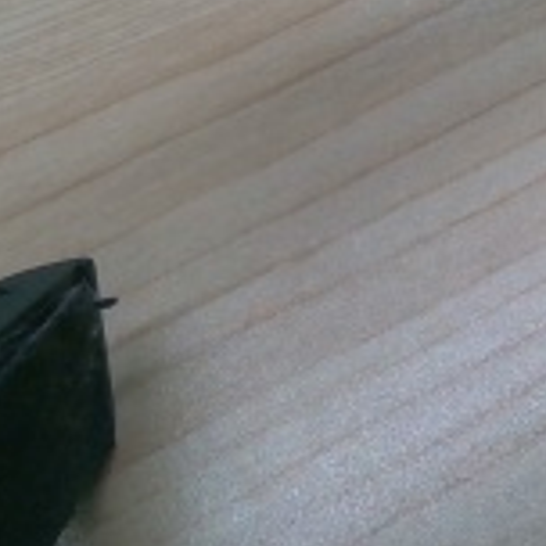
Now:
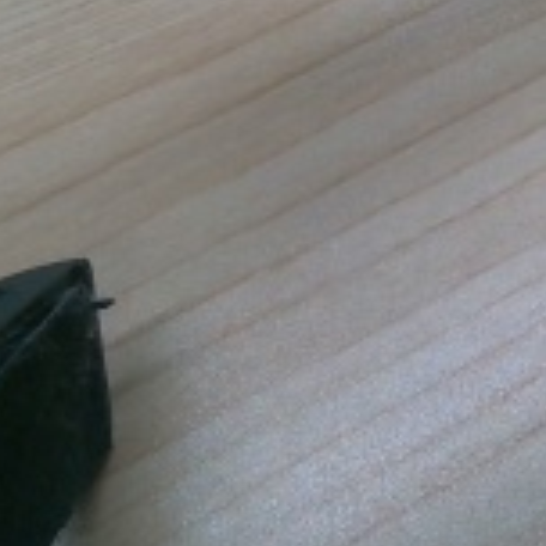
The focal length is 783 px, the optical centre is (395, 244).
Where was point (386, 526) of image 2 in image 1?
[406, 516]
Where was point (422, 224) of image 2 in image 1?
[443, 219]
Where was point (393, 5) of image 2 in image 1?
[414, 1]
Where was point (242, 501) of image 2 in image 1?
[264, 490]
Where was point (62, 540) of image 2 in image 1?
[86, 526]
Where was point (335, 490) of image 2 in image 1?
[357, 480]
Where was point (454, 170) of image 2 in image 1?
[475, 166]
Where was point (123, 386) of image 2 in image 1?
[141, 378]
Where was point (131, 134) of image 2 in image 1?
[154, 126]
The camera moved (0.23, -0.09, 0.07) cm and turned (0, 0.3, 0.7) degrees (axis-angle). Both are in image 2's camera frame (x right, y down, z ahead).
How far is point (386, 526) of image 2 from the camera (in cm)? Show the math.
In image 1: (406, 516)
Lens distortion: small
Corrected for the turn = (406, 516) rotated by (0, -0.3, -0.7) degrees = (405, 516)
Disparity in x = 405 - 386 = 19 px
Pixels from centre = 405 - 395 = 10 px
Depth = (focal length * move right - pixels from centre * move ahead) / disparity = (783 * 0.23 - 10 * 0.07) / 19 = (180.09 - 0.7) / 19 = 179.39 / 19 = 9.4 cm
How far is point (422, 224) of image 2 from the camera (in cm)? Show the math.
In image 1: (443, 219)
Lens distortion: small
Corrected for the turn = (443, 219) rotated by (0, -0.3, -0.7) degrees = (439, 218)
Disparity in x = 439 - 422 = 17 px
Pixels from centre = 439 - 395 = 44 px
Depth = (focal length * move right - pixels from centre * move ahead) / disparity = (783 * 0.23 - 44 * 0.07) / 17 = (180.09 - 3.08) / 17 = 177.01 / 17 = 10.4 cm
